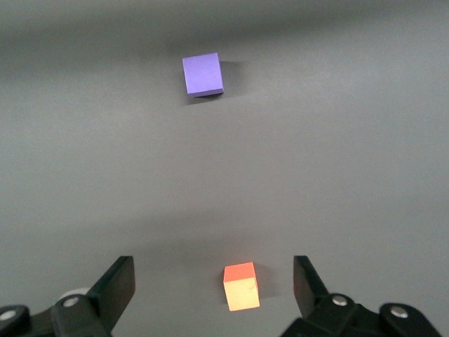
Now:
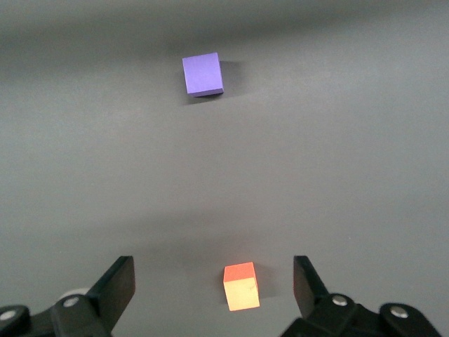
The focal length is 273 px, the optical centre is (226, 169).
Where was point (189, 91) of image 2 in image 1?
[189, 91]
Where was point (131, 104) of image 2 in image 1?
[131, 104]
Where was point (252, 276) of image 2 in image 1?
[252, 277]
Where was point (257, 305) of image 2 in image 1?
[257, 305]
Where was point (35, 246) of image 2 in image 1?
[35, 246]
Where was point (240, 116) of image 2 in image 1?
[241, 116]
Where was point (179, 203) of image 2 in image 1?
[179, 204]
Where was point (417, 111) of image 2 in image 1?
[417, 111]
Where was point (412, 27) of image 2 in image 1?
[413, 27]
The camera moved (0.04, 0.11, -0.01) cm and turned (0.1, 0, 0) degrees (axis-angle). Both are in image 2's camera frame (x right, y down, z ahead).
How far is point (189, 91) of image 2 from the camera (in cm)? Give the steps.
In image 1: (189, 91)
Lens distortion: small
With the camera's turn undone = (189, 91) rotated by (-0.1, 0, 0) degrees = (189, 92)
Parallax in y = 92 - 91 = 1 px, too small to triangulate
Depth ~ 47.2 cm
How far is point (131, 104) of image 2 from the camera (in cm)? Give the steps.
In image 1: (131, 104)
Lens distortion: small
With the camera's turn undone = (131, 104) rotated by (-0.1, 0, 0) degrees = (131, 105)
Parallax in y = 105 - 104 = 1 px, too small to triangulate
Depth ~ 53.2 cm
